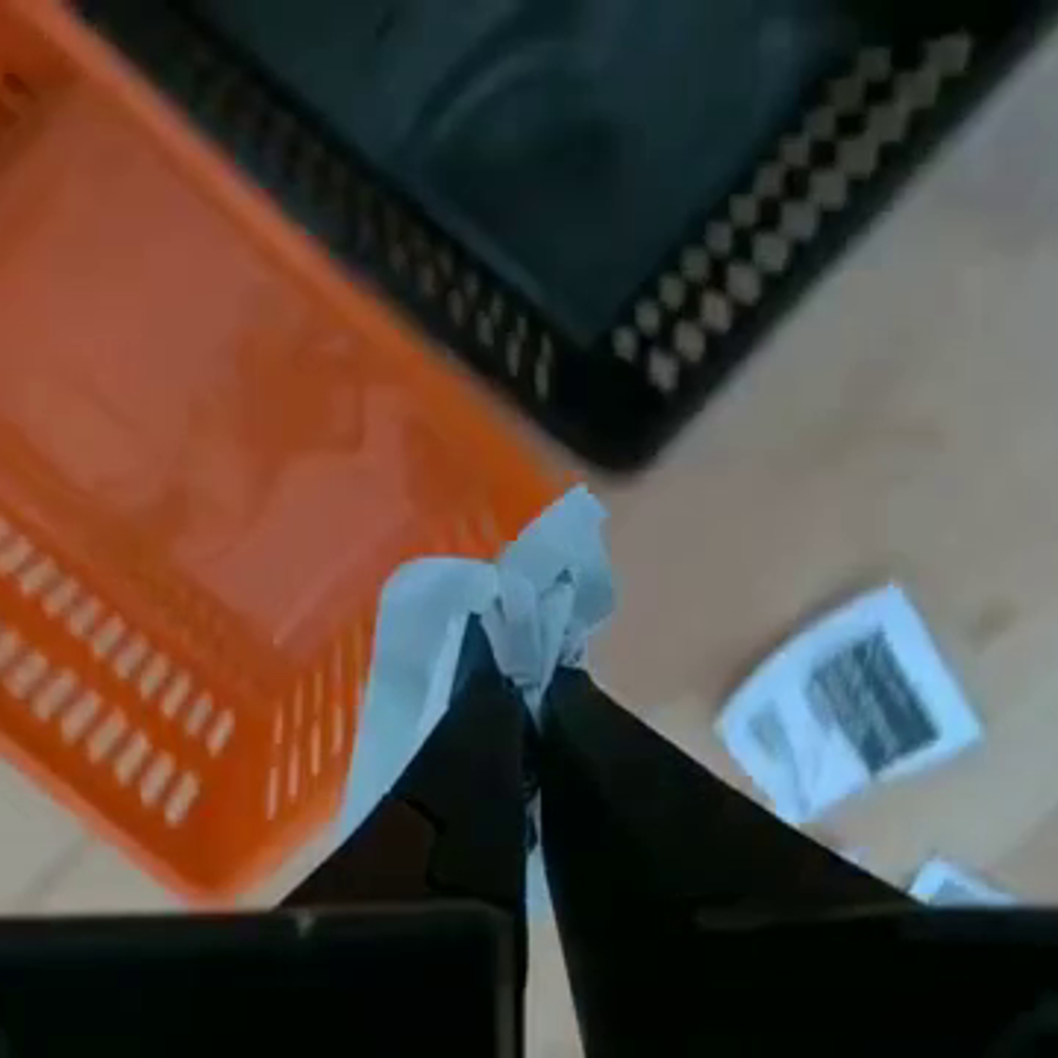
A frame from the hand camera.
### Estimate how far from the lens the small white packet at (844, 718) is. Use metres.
0.235 metres.

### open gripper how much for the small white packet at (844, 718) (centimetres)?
5.4 centimetres.

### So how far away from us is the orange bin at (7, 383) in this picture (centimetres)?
21.8 centimetres.

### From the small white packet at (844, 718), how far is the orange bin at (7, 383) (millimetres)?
216 millimetres.

